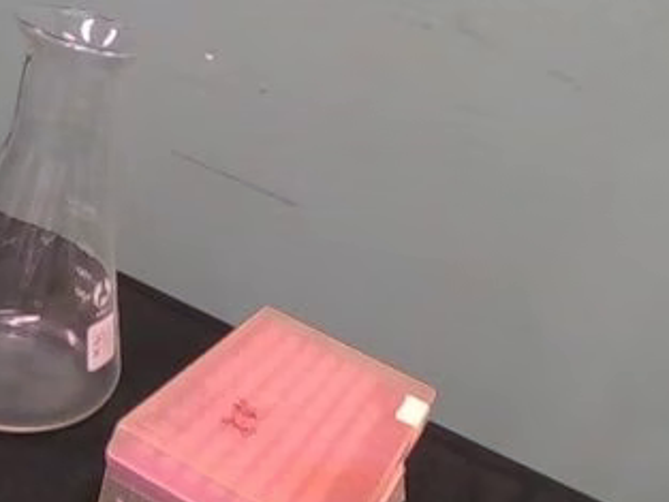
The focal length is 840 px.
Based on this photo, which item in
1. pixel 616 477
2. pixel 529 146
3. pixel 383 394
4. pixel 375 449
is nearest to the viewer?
pixel 375 449

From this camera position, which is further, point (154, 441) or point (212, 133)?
point (212, 133)

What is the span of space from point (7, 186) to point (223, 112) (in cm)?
41.2

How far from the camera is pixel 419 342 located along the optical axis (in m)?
0.704

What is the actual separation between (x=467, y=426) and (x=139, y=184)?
0.353m

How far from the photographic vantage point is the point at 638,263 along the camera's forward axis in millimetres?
629

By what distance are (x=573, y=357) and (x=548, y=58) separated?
23.2 centimetres

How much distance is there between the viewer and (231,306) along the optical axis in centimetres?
75.0

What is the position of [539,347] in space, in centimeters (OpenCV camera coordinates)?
(16.3, 7.7, 67.2)

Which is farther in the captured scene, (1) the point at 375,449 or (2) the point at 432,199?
(2) the point at 432,199

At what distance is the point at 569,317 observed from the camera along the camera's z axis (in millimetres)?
657

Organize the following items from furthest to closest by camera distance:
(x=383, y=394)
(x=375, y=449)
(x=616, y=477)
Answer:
(x=616, y=477) > (x=383, y=394) > (x=375, y=449)

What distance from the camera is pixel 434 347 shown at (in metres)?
0.700

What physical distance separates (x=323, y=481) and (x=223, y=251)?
48.1 cm

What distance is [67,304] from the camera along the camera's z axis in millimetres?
311

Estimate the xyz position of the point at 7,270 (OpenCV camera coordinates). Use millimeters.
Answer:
(-118, 7, 300)

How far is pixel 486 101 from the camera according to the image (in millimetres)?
629

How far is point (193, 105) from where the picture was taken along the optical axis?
70.4 centimetres

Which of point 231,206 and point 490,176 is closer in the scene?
point 490,176

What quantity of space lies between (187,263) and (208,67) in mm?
175

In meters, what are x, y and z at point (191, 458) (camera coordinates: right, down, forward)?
(-0.045, 0.065, 0.260)

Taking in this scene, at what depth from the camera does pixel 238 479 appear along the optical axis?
0.849 ft

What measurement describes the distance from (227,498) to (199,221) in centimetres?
49.8
